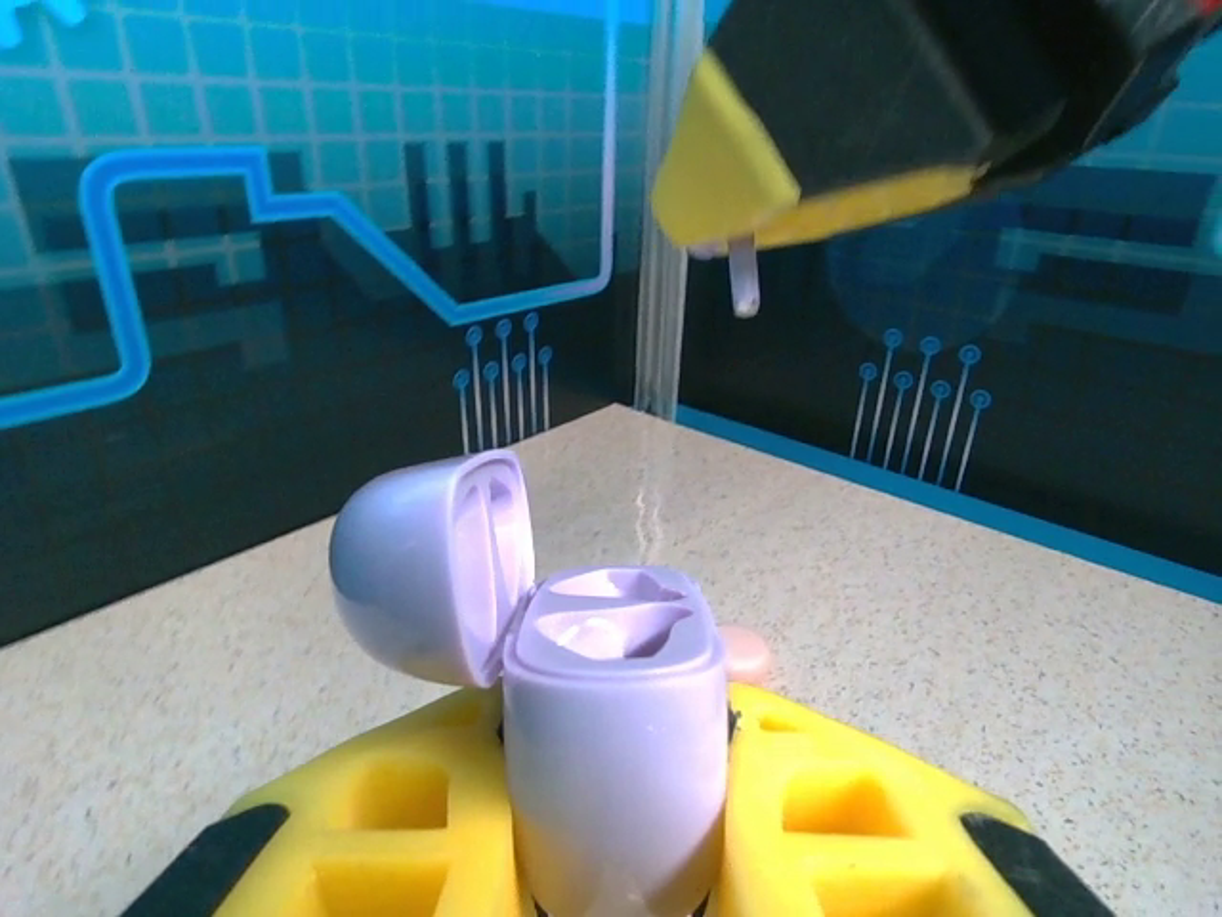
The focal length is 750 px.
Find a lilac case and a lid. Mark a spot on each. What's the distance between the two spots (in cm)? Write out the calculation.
Lilac case: at (558, 648), depth ≈ 6.5 cm
Lid: at (430, 543), depth ≈ 6.5 cm
Difference across the image ≈ 1.4 cm
Depth difference = 6.5 - 6.5 = 0.0 cm
Straight-line distance = √(difference across the image² + depth difference²) = √(1.4² + 0.0²) = 1.4 cm
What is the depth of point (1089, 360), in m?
0.62
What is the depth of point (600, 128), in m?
0.75
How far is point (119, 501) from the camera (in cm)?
50.8
